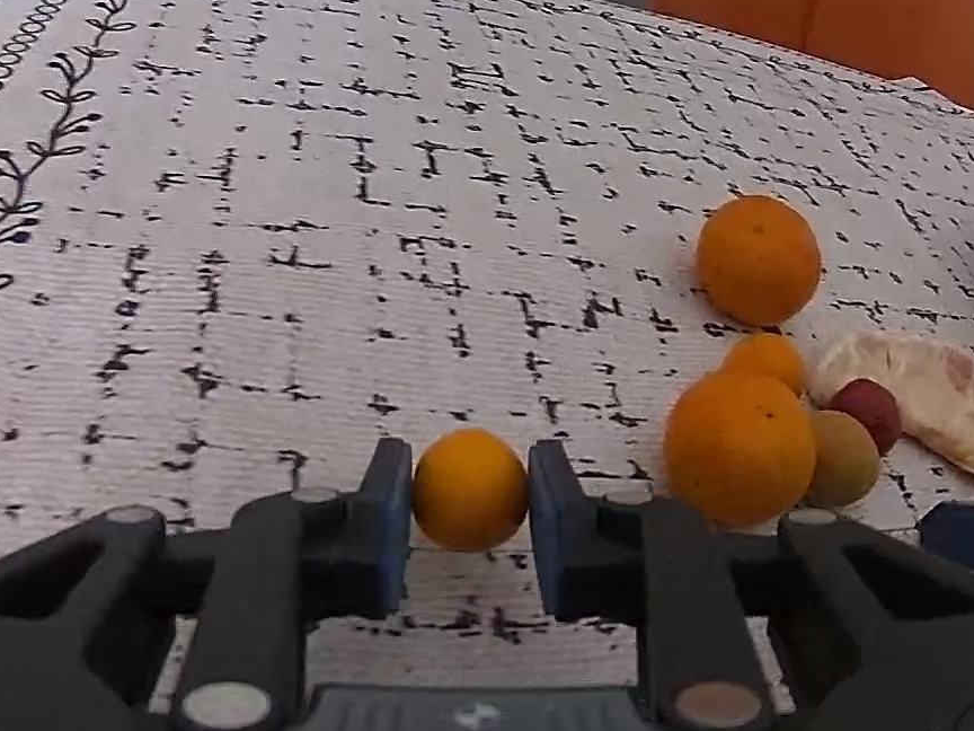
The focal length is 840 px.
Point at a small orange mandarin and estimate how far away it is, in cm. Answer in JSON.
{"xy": [470, 486], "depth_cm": 13.3}
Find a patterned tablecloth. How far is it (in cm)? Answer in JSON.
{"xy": [259, 207], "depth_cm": 24.6}
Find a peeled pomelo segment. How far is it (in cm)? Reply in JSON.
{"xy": [932, 398], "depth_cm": 24.0}
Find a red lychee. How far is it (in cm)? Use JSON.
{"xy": [865, 410], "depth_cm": 21.8}
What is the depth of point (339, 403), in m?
0.20
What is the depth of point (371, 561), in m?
0.10
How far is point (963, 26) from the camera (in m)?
0.81
